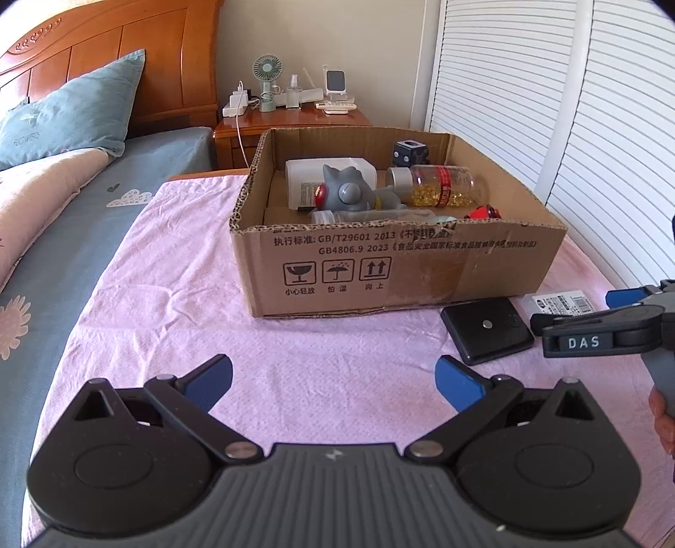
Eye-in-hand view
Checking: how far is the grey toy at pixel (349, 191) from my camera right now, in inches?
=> Approx. 9.1 in
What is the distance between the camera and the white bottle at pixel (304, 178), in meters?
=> Approx. 0.272 m
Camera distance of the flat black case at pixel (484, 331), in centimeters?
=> Approx. 20.9 cm
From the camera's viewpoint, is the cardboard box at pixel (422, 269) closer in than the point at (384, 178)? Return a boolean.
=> True
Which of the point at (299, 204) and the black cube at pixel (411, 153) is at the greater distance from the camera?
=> The black cube at pixel (411, 153)
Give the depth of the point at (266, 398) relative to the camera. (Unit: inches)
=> Approx. 7.0 in
